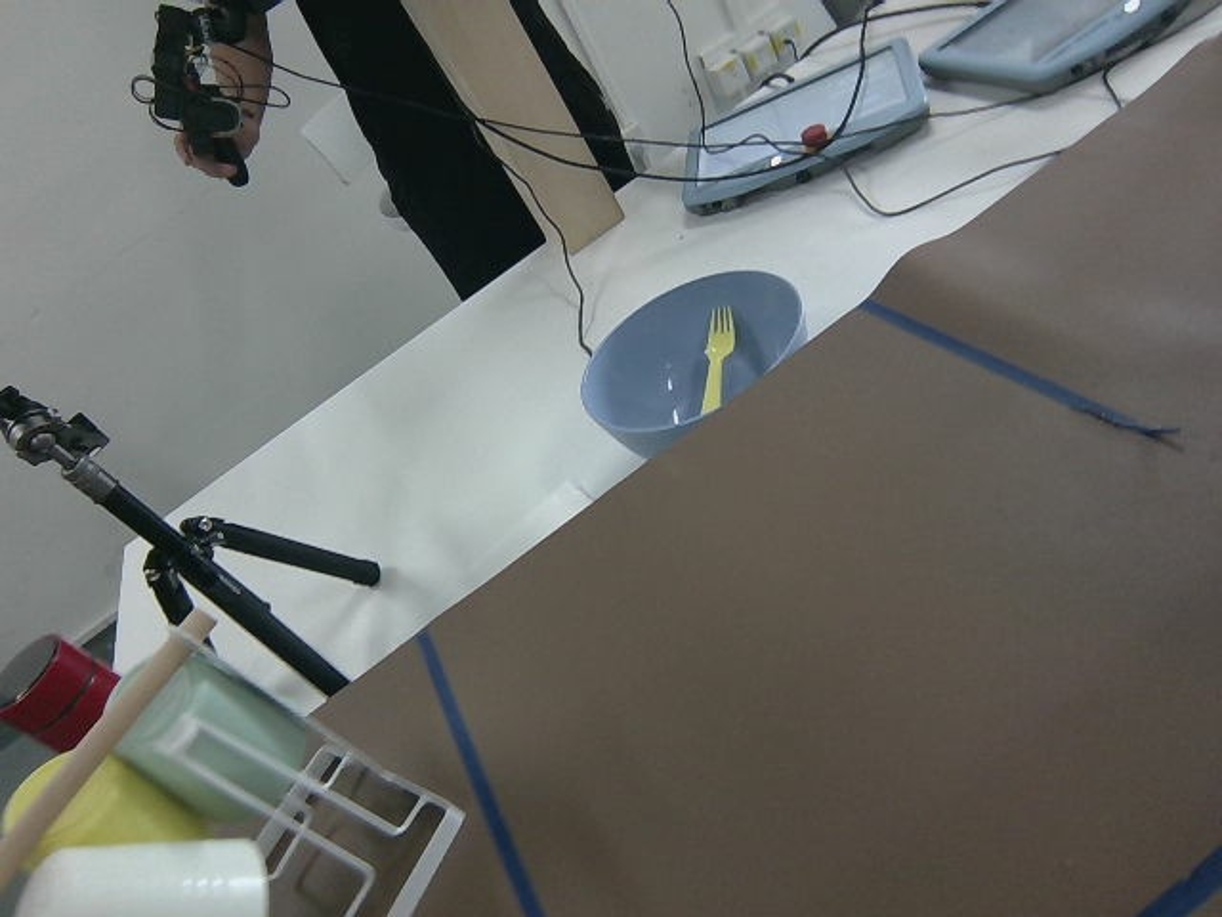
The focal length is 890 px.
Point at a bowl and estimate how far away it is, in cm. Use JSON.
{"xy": [642, 383], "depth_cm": 78.1}
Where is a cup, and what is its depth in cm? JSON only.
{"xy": [197, 877], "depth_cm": 38.9}
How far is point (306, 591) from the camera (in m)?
0.910
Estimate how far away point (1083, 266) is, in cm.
56.3
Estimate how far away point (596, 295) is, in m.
1.062
